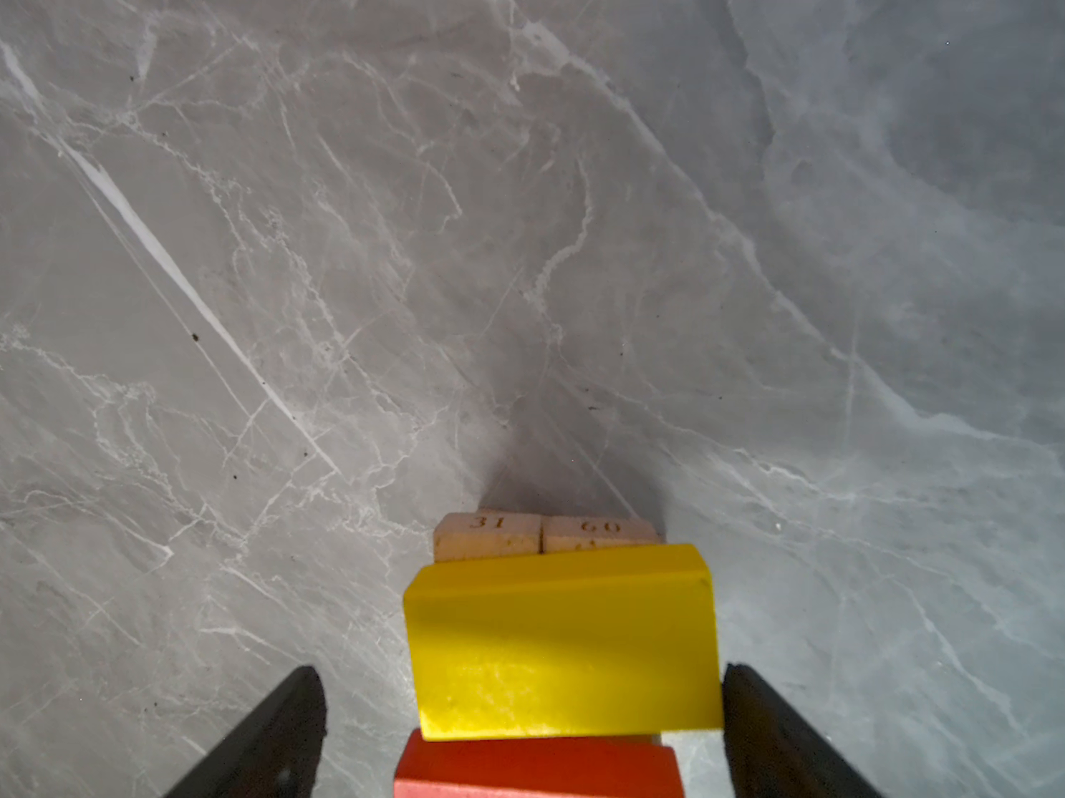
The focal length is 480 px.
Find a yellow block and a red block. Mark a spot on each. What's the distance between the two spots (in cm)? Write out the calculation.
Yellow block: at (558, 645), depth ≈ 9.2 cm
Red block: at (563, 797), depth ≈ 9.5 cm
Difference across the image ≈ 3.0 cm
Depth difference = 9.5 - 9.2 = 0.3 cm
Total distance = sqrt(difference across the image^2 + depth difference^2) = sqrt(3.0^2 + 0.3^2) = 3.0 cm
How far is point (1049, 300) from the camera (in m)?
0.130
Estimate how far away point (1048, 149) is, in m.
0.127
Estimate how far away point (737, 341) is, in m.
0.141
